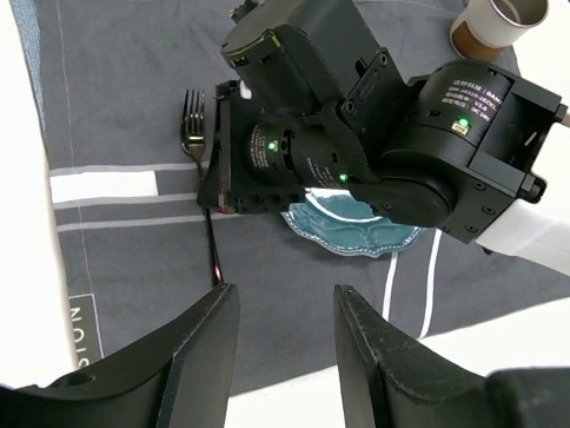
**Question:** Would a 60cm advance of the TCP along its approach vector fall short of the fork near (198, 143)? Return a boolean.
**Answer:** False

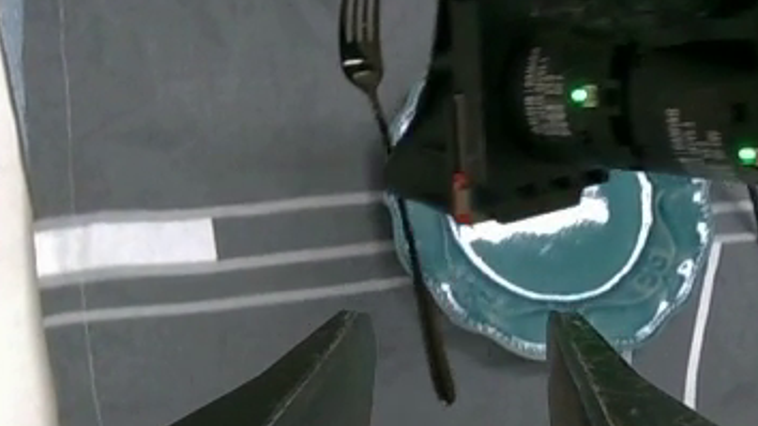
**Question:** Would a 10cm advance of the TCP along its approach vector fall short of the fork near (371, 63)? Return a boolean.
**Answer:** True

